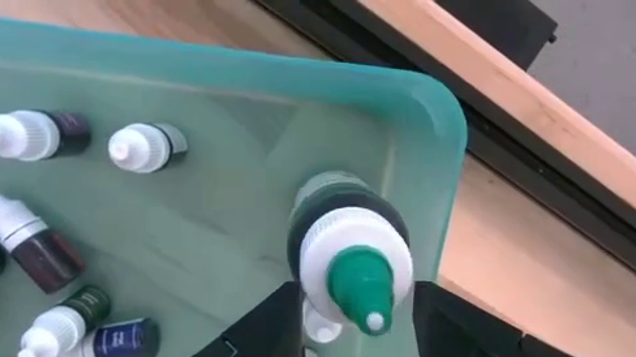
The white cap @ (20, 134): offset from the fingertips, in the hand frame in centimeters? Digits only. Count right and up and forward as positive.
[-11.5, 3.7, 4.9]
